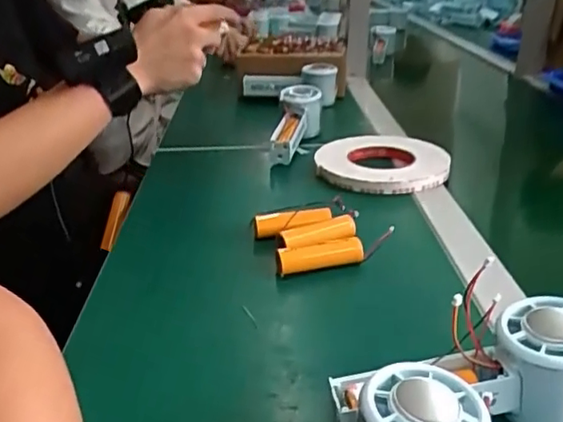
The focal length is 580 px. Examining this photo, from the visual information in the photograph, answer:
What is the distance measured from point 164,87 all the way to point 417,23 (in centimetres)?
149.9

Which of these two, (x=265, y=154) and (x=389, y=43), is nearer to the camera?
(x=265, y=154)

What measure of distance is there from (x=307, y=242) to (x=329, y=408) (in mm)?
172

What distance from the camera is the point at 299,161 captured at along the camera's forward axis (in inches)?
27.57

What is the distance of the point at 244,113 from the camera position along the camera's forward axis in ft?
3.503

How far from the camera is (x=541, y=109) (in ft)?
3.623

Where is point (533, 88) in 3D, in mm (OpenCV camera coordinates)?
(469, -228, 1074)

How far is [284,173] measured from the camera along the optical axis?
69.2 centimetres

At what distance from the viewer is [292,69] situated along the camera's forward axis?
36.64 inches

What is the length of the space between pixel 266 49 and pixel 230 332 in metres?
0.650

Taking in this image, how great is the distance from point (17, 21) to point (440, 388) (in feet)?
2.375

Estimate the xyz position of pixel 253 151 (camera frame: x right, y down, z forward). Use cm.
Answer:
(-3.7, -7.7, 74.5)

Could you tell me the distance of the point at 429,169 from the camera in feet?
2.031

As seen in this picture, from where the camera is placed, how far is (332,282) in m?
0.479

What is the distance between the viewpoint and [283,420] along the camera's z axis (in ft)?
1.098

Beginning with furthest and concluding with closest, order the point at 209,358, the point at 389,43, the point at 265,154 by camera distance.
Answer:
the point at 389,43
the point at 265,154
the point at 209,358

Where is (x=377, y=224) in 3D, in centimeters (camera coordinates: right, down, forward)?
(9.1, 1.3, 54.9)

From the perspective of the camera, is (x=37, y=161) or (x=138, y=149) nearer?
(x=37, y=161)

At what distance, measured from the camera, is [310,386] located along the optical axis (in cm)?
35.4

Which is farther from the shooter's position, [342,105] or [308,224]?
[342,105]

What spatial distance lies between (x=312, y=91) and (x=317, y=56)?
199 millimetres

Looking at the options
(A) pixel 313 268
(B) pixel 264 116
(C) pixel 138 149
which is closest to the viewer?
(A) pixel 313 268

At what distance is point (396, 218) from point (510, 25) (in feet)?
4.147
